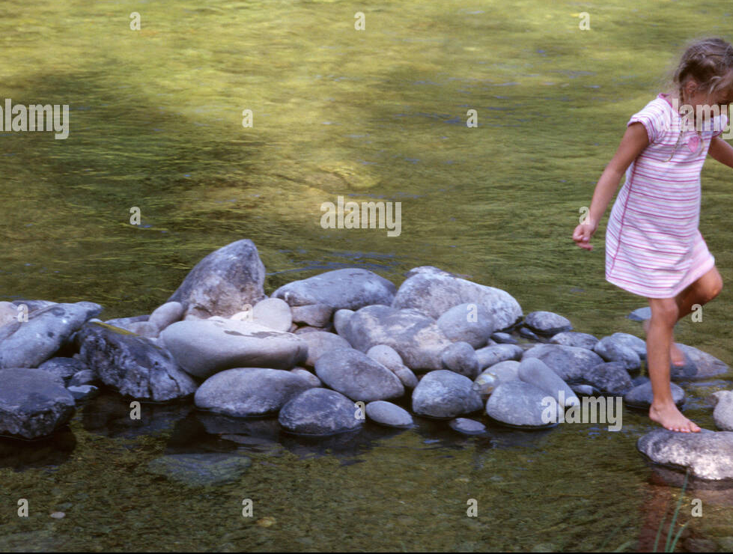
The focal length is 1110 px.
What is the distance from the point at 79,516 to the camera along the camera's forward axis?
3.16 metres

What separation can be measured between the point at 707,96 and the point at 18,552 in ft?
8.09

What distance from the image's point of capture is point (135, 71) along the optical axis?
7.92 m

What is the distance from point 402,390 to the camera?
388 cm

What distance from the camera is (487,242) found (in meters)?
5.20

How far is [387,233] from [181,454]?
2.07 m

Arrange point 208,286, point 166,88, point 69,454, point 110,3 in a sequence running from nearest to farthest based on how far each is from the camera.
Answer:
point 69,454
point 208,286
point 166,88
point 110,3

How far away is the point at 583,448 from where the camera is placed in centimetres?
359

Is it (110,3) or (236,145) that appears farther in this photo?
(110,3)

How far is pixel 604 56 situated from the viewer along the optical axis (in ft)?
27.7

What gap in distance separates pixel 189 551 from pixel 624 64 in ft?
20.3

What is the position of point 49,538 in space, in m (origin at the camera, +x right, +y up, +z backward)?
(-0.86, -0.71, -3.04)

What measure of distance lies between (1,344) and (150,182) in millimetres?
1992

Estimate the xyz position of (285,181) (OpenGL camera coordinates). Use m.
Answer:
(-0.43, 0.51, -5.92)

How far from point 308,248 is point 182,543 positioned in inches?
89.1

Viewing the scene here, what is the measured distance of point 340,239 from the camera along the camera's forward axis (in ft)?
17.2

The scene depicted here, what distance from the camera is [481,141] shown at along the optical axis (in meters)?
6.61

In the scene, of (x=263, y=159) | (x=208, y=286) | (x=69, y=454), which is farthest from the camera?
(x=263, y=159)

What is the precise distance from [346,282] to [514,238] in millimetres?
1138

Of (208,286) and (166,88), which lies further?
(166,88)

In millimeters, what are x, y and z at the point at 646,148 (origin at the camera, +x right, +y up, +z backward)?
(922, 423, -3650)

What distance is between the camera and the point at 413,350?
4.08 metres

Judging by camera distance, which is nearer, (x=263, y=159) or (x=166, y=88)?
(x=263, y=159)
